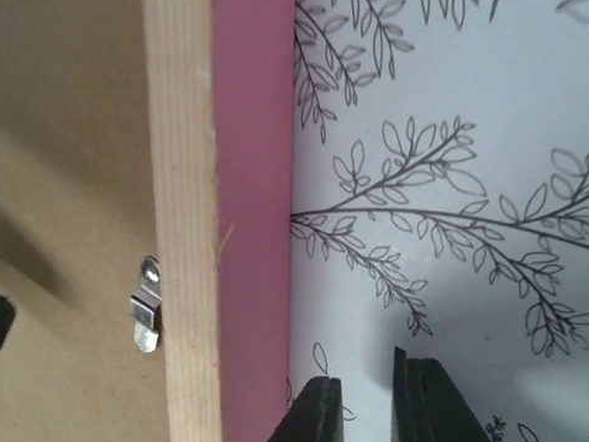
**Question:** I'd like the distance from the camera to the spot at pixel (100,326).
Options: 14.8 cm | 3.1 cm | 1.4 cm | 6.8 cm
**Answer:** 14.8 cm

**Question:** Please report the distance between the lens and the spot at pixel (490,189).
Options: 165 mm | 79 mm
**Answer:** 79 mm

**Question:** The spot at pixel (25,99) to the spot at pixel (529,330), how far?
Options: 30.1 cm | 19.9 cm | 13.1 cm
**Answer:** 13.1 cm

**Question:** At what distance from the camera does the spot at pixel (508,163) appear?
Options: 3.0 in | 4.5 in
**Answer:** 3.0 in

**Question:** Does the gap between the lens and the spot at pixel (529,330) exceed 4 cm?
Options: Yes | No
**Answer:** Yes

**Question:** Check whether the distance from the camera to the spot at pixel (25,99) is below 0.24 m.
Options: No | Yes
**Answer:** Yes

